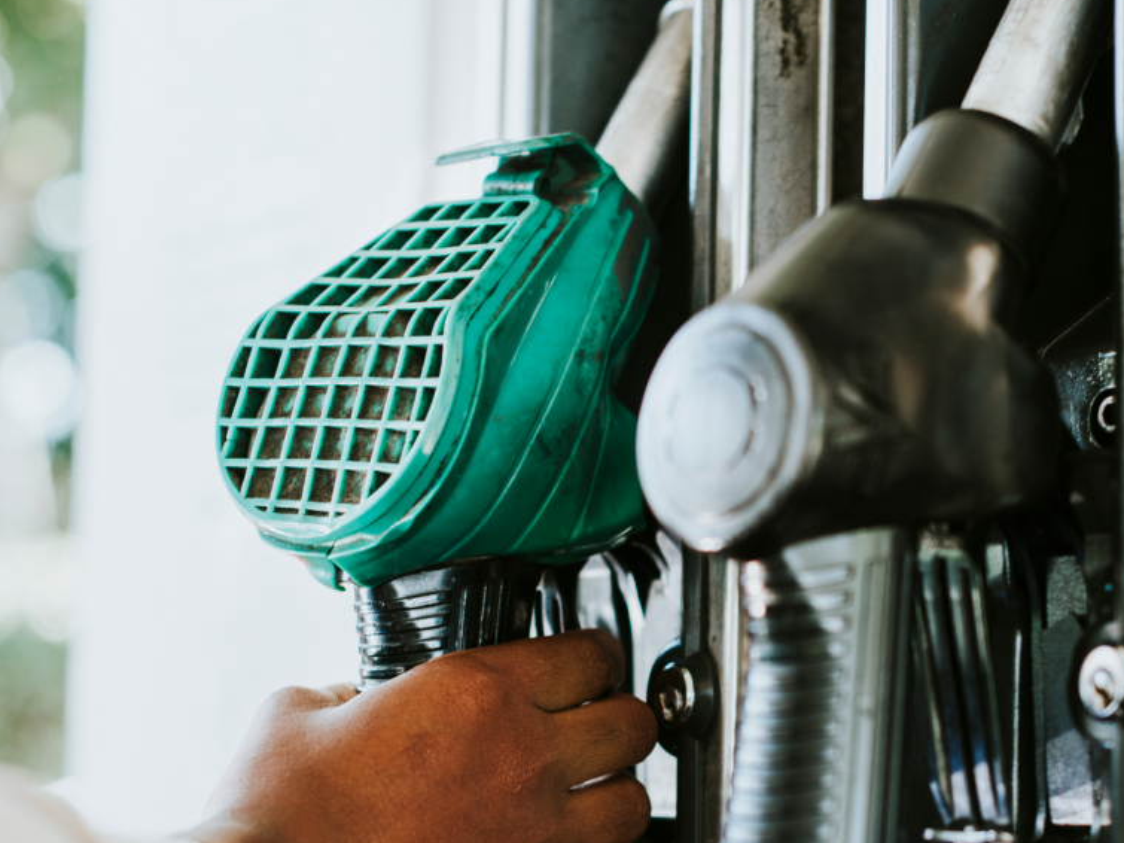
the green fuel nozzle at (x=463, y=380) broader than 2 in
Write 1 for yes and 0 for no.
Answer: 1
